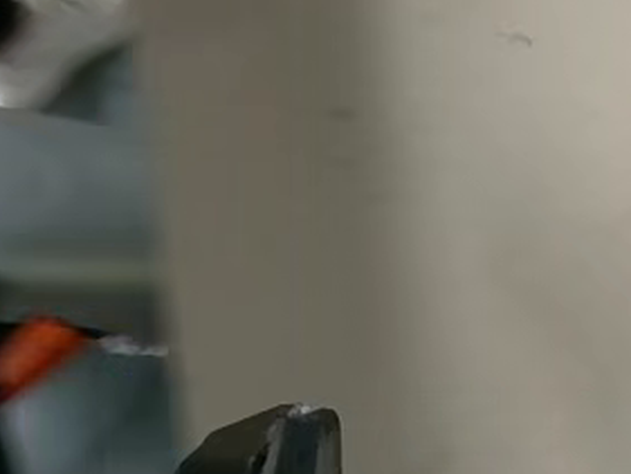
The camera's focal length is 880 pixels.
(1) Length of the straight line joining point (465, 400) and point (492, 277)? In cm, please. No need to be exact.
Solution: 2
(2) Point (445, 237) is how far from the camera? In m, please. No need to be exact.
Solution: 0.16
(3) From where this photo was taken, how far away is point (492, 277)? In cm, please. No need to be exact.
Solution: 15
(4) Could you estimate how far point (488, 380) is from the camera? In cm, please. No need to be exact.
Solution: 15
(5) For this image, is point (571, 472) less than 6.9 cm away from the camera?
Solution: No.
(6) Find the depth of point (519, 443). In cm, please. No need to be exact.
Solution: 14
